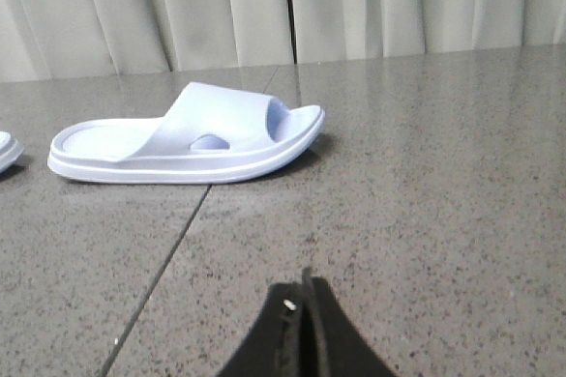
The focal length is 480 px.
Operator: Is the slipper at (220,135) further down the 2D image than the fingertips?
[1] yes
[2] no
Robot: 2
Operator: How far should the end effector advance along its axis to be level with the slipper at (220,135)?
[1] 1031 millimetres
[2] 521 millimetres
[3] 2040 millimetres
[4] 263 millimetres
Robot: 4
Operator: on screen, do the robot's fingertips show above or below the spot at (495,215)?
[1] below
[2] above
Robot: 1
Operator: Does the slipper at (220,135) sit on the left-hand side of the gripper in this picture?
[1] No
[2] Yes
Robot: 2
